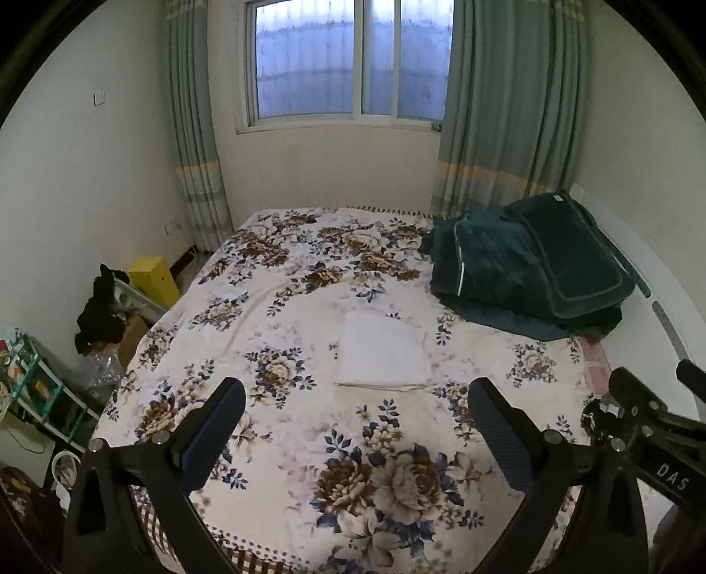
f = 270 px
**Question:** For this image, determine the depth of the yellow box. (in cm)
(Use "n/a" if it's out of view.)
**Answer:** 134.1 centimeters

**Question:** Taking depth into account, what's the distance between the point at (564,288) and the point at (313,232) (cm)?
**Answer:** 114.6 centimeters

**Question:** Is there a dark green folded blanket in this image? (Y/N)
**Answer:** Y

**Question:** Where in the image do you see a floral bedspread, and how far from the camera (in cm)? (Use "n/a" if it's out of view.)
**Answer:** (309,441), 60.2 centimeters

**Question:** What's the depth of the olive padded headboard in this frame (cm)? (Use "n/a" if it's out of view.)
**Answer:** n/a

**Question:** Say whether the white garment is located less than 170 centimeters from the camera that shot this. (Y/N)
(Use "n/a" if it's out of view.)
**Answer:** Y

